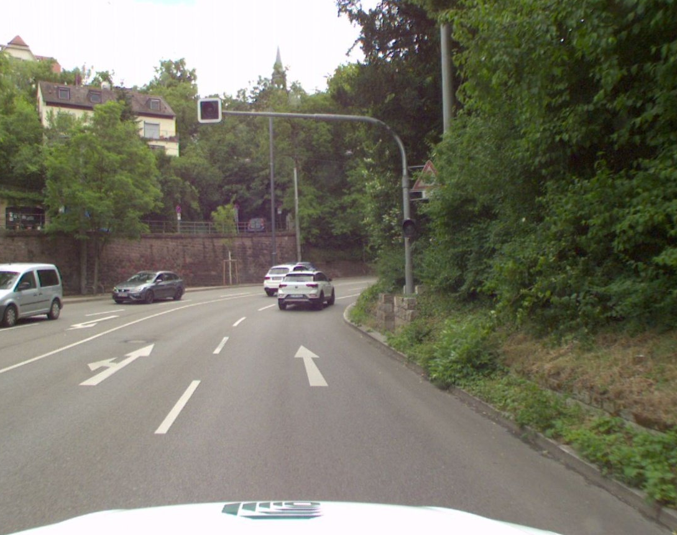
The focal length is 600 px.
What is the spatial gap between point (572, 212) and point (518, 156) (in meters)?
1.60

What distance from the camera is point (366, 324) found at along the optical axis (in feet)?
56.0

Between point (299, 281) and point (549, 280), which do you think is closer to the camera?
point (549, 280)

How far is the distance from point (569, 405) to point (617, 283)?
139 centimetres

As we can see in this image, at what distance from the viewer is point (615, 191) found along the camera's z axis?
6601 millimetres

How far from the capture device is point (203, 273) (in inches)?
1689

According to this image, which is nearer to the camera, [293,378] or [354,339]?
[293,378]

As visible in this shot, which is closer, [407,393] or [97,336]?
[407,393]

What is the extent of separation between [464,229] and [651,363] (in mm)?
5618

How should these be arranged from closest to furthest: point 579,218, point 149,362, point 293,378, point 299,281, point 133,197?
point 579,218, point 293,378, point 149,362, point 299,281, point 133,197

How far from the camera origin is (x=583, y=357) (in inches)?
258

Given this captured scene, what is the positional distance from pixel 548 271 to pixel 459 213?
4.37 metres

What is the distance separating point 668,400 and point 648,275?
203 centimetres

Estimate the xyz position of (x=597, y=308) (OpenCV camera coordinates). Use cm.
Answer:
(275, 45, 700)

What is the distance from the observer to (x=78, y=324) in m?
17.2

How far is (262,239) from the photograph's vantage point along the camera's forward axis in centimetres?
4839

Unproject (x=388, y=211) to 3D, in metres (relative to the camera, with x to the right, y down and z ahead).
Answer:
(1.55, -1.90, 21.12)

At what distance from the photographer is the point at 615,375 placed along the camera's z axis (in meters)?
5.87

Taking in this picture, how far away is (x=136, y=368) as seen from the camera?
31.7ft

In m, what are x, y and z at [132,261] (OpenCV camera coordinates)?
(-13.38, -0.34, 37.21)

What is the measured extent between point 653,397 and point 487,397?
2.05 meters

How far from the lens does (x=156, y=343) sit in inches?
518

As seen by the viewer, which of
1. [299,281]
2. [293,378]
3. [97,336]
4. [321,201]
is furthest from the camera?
[321,201]
